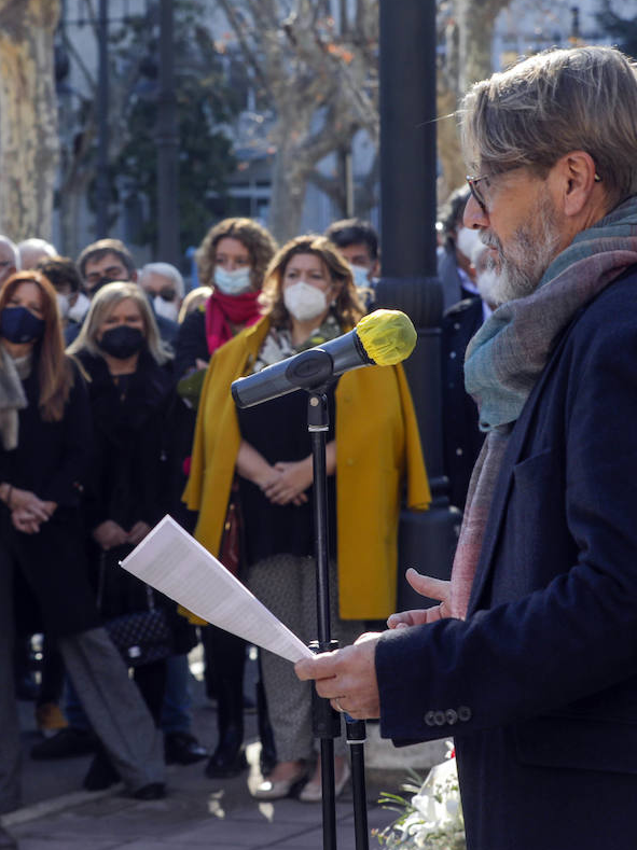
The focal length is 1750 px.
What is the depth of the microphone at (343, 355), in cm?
302.7
